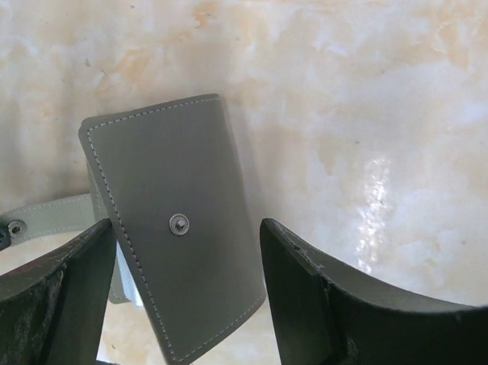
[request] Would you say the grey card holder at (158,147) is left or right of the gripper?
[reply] Left
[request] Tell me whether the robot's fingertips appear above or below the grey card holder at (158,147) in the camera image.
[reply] Below
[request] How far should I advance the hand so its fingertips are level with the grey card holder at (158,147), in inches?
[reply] 1.1 inches
